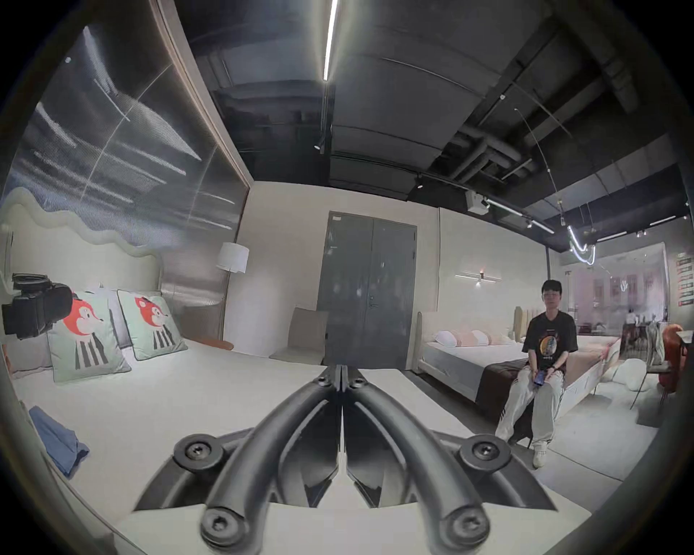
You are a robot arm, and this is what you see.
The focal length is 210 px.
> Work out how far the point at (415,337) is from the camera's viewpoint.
2965 mm
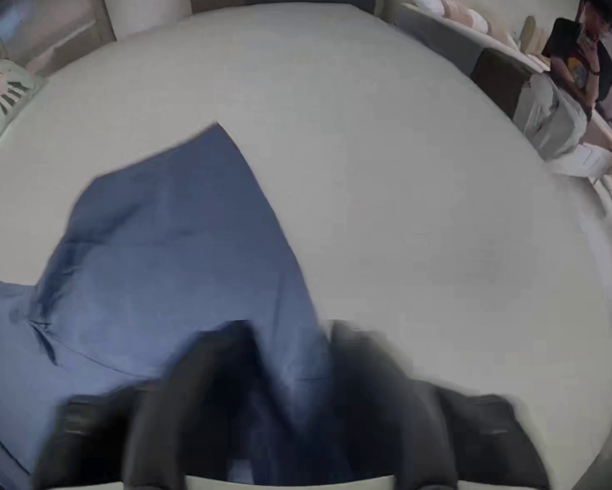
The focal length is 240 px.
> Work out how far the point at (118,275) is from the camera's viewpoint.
133 mm
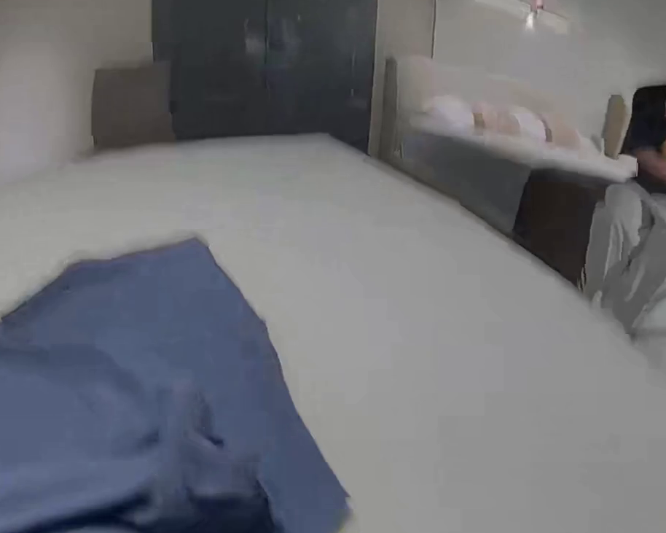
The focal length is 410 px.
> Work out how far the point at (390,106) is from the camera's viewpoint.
2787 mm
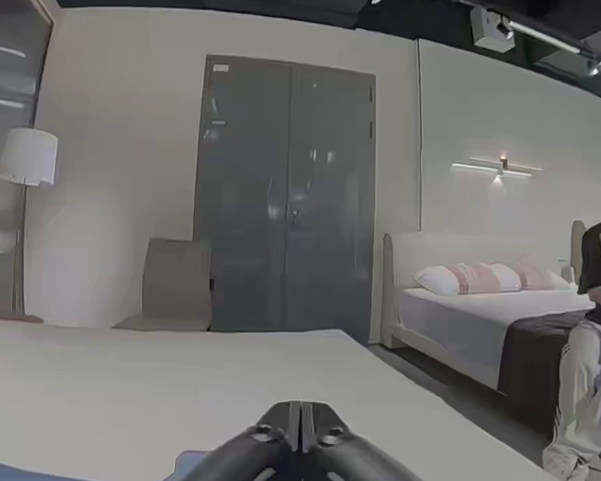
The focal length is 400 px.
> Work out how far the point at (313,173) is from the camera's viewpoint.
3126 mm
